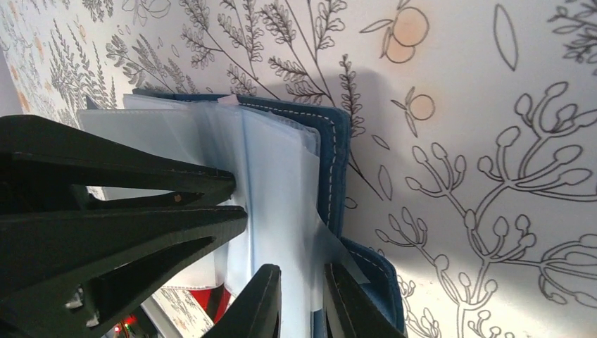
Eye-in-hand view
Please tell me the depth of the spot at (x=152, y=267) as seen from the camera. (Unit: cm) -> About 12.0 cm.
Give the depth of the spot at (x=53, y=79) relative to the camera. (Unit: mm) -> Roughly 293 mm from the viewpoint.
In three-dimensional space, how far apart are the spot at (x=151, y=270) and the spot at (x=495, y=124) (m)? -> My estimate is 0.127 m.
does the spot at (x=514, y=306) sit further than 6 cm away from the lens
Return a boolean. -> True
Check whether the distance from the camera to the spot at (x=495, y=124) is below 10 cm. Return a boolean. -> True
